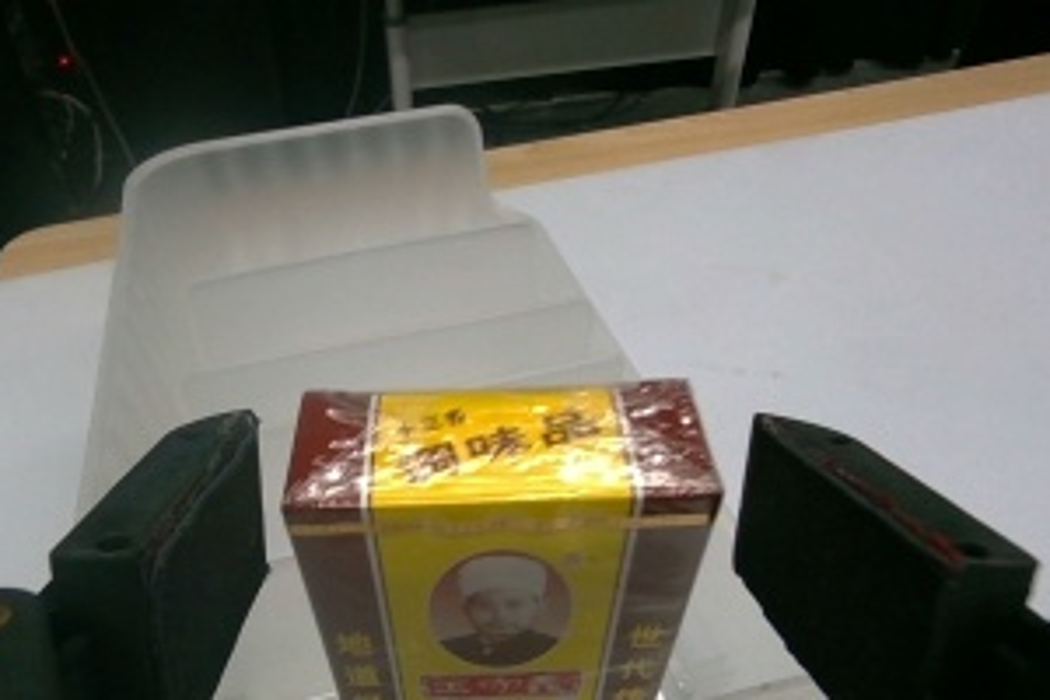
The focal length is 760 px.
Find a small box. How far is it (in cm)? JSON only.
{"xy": [498, 512], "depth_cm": 10.3}
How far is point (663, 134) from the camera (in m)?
0.48
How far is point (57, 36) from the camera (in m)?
1.45
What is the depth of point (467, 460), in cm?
10.6
